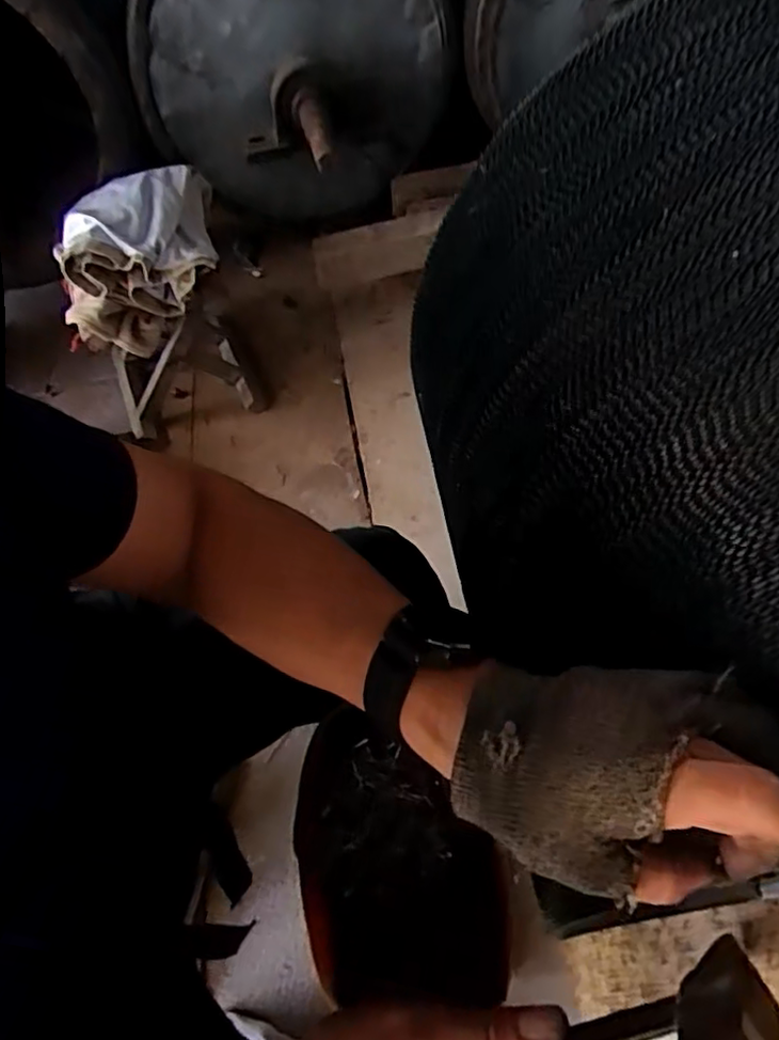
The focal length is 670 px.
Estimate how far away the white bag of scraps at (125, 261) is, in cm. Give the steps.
Edges: (148, 169), (147, 359)
Actual size ≈ 29.4 cm
Size in pixels = √((148 - 147)² + (359 - 169)²) = 190 px
Depth = focal length · actual size / size in pixels = 670 · 29.4 / 190 = 103.7 cm
